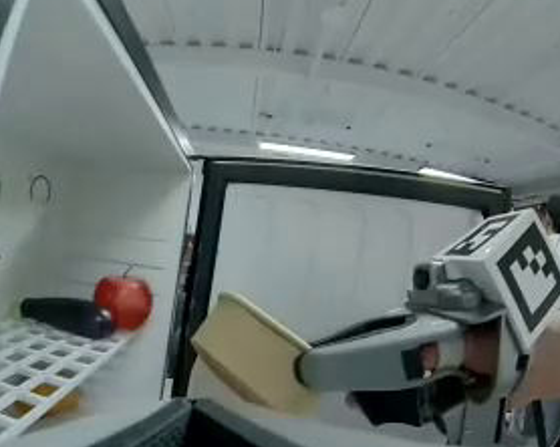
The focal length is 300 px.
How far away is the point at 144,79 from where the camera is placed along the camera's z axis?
19.3 centimetres

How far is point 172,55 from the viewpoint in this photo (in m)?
2.575

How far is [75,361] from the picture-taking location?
0.226 meters

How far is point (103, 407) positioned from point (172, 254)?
278 millimetres

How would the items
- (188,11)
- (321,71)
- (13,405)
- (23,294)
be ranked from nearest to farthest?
(13,405) → (23,294) → (188,11) → (321,71)

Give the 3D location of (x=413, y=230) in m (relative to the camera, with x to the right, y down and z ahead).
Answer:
(0.171, 0.007, 0.395)

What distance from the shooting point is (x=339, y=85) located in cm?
292.8

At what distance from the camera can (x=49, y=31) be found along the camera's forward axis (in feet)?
0.365

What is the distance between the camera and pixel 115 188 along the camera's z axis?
15.92 inches

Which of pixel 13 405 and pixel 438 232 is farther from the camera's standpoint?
pixel 438 232

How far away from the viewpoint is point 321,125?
4153 millimetres

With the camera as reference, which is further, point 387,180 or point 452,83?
point 452,83

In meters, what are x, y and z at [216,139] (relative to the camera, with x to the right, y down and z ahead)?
(-0.904, -1.266, 4.438)

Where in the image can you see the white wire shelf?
(33, 373)

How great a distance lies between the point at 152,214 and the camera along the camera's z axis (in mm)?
413

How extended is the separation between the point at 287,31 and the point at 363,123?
1848 mm

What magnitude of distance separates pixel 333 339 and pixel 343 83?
302.4cm

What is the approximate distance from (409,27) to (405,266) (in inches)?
100.29

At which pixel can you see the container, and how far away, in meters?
(250, 349), 0.202 meters
